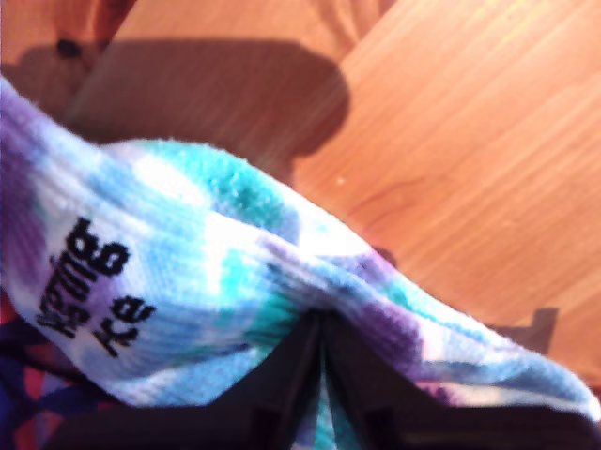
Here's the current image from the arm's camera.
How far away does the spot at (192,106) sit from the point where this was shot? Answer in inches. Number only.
4.6
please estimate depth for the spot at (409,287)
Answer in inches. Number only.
5.0
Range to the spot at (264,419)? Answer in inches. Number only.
2.5
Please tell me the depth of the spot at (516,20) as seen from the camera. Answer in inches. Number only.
3.9
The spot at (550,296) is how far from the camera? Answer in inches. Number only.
5.1
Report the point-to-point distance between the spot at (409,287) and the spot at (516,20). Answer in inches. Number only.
2.9
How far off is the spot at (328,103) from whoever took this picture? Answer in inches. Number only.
4.4
